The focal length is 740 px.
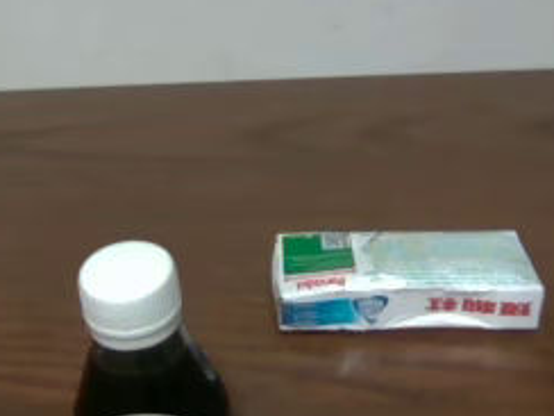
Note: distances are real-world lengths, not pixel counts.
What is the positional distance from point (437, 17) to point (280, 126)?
0.153 metres

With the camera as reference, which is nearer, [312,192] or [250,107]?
[312,192]

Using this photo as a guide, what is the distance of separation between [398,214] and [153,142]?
0.190 meters

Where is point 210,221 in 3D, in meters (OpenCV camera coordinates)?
(-0.041, 0.008, 0.438)

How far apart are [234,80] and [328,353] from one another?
31.9 centimetres

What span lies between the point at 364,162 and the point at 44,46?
0.941 ft

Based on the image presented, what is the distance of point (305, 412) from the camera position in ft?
1.032

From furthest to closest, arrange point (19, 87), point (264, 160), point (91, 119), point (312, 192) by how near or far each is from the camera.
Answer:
point (19, 87), point (91, 119), point (264, 160), point (312, 192)

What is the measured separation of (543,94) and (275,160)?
21.6 cm

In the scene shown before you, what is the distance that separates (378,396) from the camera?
321mm

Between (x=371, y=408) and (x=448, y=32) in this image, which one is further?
(x=448, y=32)

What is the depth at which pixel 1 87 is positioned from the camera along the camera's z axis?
2.006ft

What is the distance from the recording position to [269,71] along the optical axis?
60.0 centimetres

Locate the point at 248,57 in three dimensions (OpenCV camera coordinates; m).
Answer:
(-0.024, -0.121, 0.594)

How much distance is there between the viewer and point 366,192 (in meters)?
0.458

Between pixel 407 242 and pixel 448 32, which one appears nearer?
pixel 407 242

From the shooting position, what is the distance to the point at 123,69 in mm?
600

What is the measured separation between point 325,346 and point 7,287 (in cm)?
17.6

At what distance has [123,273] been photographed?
0.728 ft

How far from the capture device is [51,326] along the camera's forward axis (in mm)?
365

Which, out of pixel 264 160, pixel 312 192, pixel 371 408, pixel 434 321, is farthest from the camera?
pixel 264 160

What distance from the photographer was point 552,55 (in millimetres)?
590

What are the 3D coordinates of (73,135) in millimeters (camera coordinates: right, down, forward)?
(-153, -54, 542)
